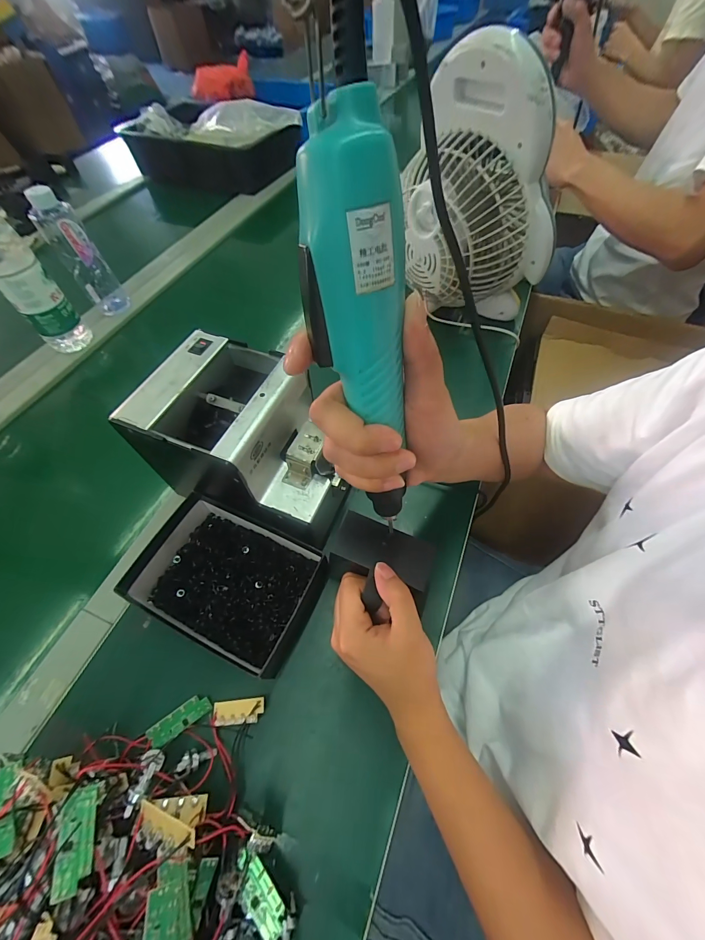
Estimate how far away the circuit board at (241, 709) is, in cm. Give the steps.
Edges: (212, 715), (264, 709)
Real size: about 4.4 cm
Size in the image = sqrt((264 - 212)^2 + (715 - 709)^2) = 52 px
Focal length: about 340 px
Depth = focal length * real size / size in the image = 340 * 4.4 / 52 = 28.8 cm
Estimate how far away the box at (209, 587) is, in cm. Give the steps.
Edges: (153, 537), (306, 623)
Real size: about 17.2 cm
Size in the image = sqrt((306 - 153)^2 + (623 - 537)^2) = 176 px
Depth = focal length * real size / size in the image = 340 * 17.2 / 176 = 33.2 cm
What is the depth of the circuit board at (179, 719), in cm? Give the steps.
Edges: (149, 742), (209, 699)
Real size: about 6.2 cm
Size in the image = sqrt((209 - 149)^2 + (742 - 699)^2) = 74 px
Depth = focal length * real size / size in the image = 340 * 6.2 / 74 = 28.5 cm
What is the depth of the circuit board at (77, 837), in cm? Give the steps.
Edges: (80, 787), (67, 901)
Real size: about 6.7 cm
Size in the image = sqrt((80 - 67)^2 + (901 - 787)^2) = 115 px
Depth = focal length * real size / size in the image = 340 * 6.7 / 115 = 19.8 cm
